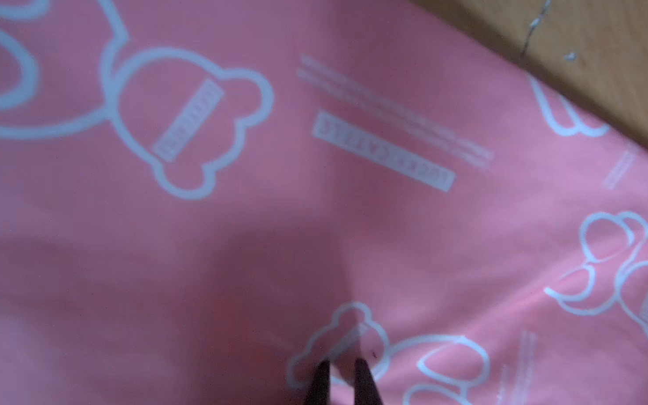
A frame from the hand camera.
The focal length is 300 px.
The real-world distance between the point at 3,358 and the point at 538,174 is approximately 16 centimeters.
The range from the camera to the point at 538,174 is 10 centimeters.
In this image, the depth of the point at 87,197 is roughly 7 centimeters.
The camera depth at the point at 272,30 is 7 centimeters.
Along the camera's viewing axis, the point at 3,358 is 8 centimeters out.
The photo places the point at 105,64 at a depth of 7 centimeters.
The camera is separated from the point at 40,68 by 7 centimeters.
